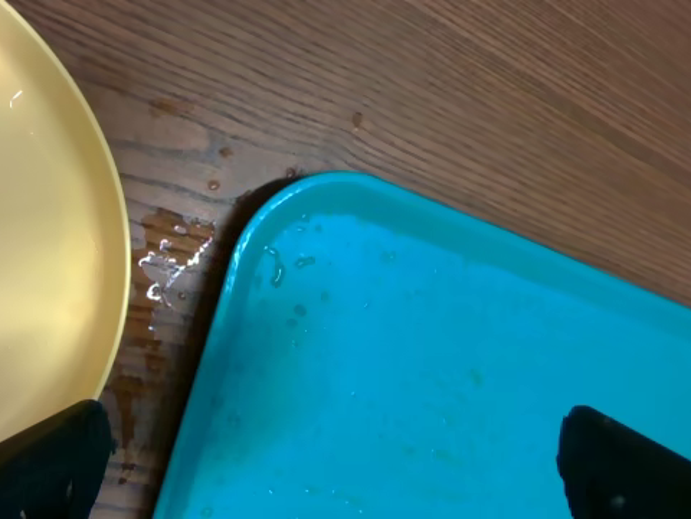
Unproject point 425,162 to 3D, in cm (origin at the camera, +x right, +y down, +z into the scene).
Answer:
(3.8, -4.6, 22.4)

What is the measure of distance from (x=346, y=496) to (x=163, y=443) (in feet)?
0.28

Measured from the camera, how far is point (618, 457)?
0.254 ft

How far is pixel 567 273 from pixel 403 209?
0.353ft

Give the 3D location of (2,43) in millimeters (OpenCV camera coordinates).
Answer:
(-106, -67, 141)

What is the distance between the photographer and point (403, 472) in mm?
221

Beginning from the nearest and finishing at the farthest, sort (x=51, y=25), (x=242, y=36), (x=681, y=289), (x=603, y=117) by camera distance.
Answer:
(x=51, y=25)
(x=242, y=36)
(x=603, y=117)
(x=681, y=289)

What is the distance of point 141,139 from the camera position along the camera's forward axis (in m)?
0.17

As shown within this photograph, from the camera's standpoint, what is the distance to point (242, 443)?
186 millimetres

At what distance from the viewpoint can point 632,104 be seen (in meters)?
0.29

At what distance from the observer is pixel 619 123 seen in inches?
11.26

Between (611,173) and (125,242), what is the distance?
0.27 m

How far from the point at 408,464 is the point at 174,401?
11.4 centimetres

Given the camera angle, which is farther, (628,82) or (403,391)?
(628,82)

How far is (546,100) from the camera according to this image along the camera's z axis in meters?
0.26

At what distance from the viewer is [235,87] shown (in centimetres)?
18.3

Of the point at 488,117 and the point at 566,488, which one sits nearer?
the point at 566,488
